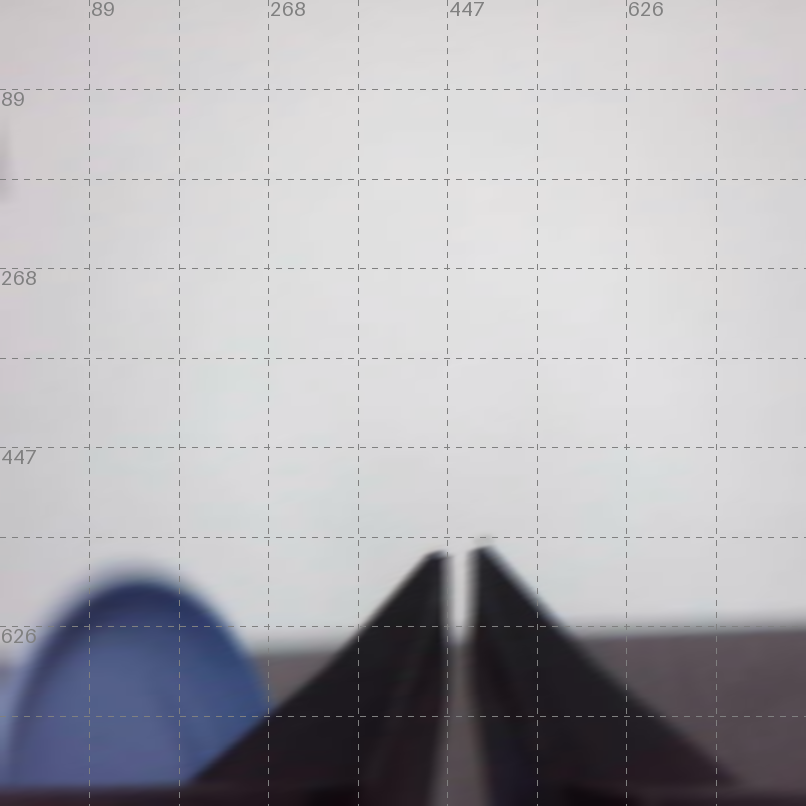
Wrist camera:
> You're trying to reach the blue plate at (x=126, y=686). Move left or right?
It's left for the blue plate at (x=126, y=686).
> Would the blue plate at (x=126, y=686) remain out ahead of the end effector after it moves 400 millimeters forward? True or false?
False
